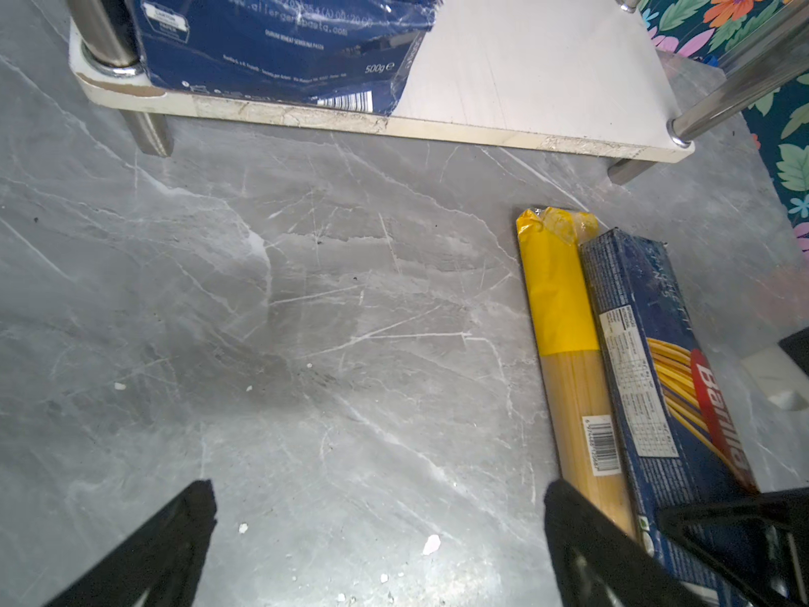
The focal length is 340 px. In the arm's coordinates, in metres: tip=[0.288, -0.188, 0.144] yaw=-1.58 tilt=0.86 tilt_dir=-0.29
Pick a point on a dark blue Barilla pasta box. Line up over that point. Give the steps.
Dark blue Barilla pasta box: at (328, 53)
Going straight down, the gripper lands at: (313, 468)
Offset right in the picture ~ -0.021 m (as if seen from straight overhead; perspective puts the point's pixel right of the landing spot)
Offset up in the picture ~ 0.178 m
Picture right, in the arm's axes = (cos(yaw), sin(yaw)) = (cos(-1.58), sin(-1.58)) = (-0.009, -1.000)
Picture up, in the arm's axes = (-sin(yaw), cos(yaw)) = (1.000, -0.009)
Move = offset right * picture right + offset up * picture up = -0.021 * (-0.009, -1.000) + 0.178 * (1.000, -0.009) = (0.178, 0.019) m
Target = tip + move = (0.288, -0.188) + (0.178, 0.019) = (0.466, -0.169) m
Length of the move = sqrt(0.178**2 + 0.019**2) = 0.179 m
Lined up before the move (within 0.02 m)? 0.179 >= 0.02, so no
